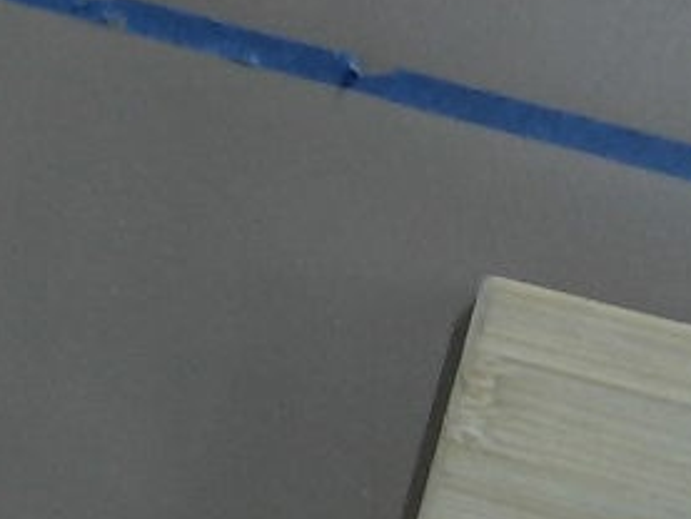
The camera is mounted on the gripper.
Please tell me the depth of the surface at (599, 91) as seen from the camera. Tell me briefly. It's roughly 304 mm from the lens.
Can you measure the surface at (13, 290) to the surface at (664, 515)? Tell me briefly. My estimate is 175 mm.
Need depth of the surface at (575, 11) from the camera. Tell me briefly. The camera is 308 mm from the surface at (575, 11).
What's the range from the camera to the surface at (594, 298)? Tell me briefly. Looks like 294 mm.
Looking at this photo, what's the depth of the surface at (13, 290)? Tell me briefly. Estimated at 307 mm.
